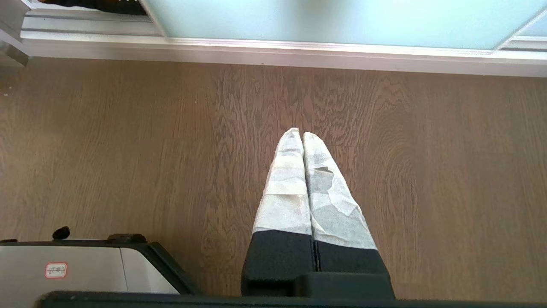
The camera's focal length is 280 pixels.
The camera sees point (397, 96) at a depth of 747 millimeters.
Straight-line distance, the floor @ (127, 150) to point (416, 22): 757 millimeters.
From where the picture was taken, the floor @ (127, 150) is about 716 millimeters away.
Seen from the camera, point (470, 131) lies at a depth of 728 millimeters.
